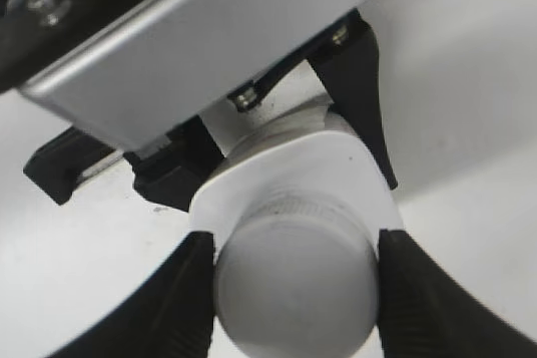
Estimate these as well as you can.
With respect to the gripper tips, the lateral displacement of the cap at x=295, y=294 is 0.1 centimetres to the left.
